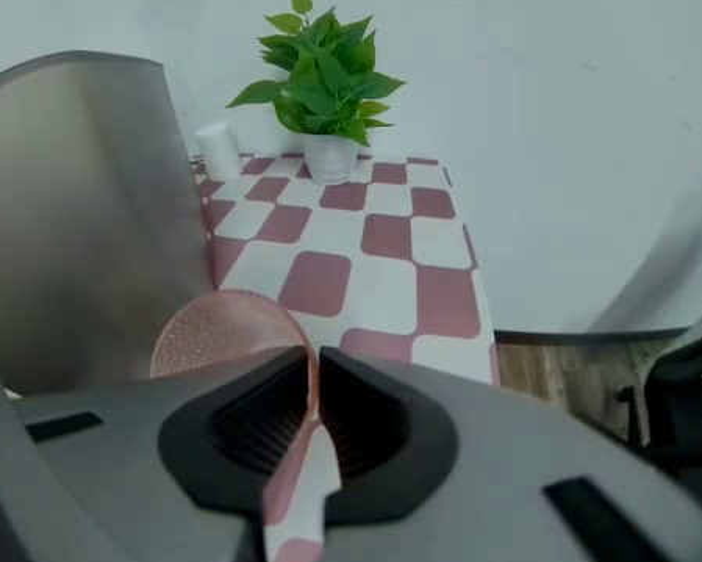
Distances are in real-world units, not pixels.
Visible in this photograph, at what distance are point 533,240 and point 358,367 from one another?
70.7cm

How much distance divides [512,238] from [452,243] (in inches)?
16.23

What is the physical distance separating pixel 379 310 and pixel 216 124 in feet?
1.509

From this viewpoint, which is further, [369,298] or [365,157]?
[365,157]

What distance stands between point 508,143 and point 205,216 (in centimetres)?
61.1

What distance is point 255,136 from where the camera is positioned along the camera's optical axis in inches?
18.43

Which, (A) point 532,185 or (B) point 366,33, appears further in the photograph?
(A) point 532,185

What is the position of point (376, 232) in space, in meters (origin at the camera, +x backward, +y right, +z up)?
(-0.318, 0.035, 0.065)

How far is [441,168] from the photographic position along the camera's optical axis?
435 millimetres

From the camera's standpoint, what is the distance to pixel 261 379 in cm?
7.8

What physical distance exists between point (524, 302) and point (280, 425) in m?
0.954

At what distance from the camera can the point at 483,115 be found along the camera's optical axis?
1.202 ft

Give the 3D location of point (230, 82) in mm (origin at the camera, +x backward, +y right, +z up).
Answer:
(-358, -258, 433)

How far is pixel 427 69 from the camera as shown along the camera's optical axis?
0.319 metres

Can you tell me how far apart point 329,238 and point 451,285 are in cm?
16.2

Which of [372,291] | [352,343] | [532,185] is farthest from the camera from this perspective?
[532,185]

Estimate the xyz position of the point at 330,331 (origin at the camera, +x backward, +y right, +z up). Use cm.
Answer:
(-23.3, -1.9, -4.9)

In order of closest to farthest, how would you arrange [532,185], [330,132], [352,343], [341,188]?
[352,343] → [330,132] → [341,188] → [532,185]

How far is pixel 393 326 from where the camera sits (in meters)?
0.237

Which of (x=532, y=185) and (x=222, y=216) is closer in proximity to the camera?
(x=222, y=216)

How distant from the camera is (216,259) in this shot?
28.4 cm

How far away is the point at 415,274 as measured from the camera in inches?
10.86

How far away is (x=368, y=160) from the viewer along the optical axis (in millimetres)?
454
